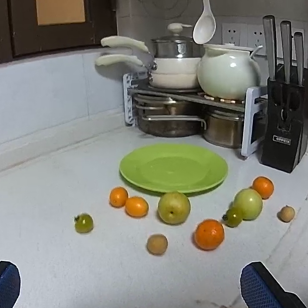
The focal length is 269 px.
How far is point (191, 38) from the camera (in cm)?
64.2
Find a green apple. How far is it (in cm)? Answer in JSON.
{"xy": [249, 203], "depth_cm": 38.1}
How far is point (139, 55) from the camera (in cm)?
75.1
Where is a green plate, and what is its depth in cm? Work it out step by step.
Position in the image: (173, 166)
Opposite edges: (119, 166), (228, 171)
Apparent size = √((228 − 119)² + (171 − 166)²) = 109 px
Actual size ≈ 21.8 cm
Distance = focal length × actual size / apparent size = 269 × 21.8 / 109 = 53.8 cm
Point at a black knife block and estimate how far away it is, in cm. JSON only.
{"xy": [285, 135], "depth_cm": 50.3}
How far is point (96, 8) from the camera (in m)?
0.691
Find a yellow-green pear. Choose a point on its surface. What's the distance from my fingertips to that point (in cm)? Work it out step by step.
Where the fingertips would meet: pixel (129, 257), depth ≈ 13.1 cm
Yellow-green pear: pixel (174, 208), depth ≈ 38.0 cm
Forward = object depth − fingertip depth = 38.0 − 13.1 = 24.9 cm
Right of the fingertips ≈ 6.4 cm
Down from the fingertips ≈ -0.4 cm
Distance = √(forward² + right² + down²) = √(24.9² + 6.4² + (-0.4)²) = 25.7 cm
